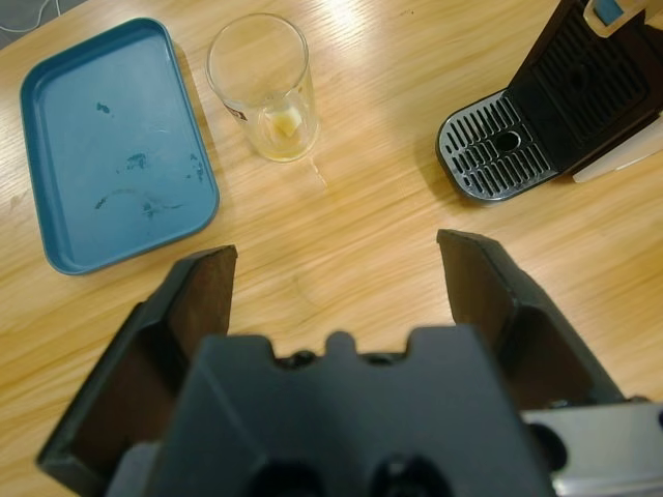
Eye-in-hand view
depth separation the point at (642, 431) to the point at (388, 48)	24.2 centimetres.
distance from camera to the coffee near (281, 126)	22.8 centimetres.
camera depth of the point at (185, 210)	28.0 centimetres.
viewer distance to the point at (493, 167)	24.4 centimetres.
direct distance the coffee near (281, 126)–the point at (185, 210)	12.2 centimetres.
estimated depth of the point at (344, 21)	29.6 centimetres.
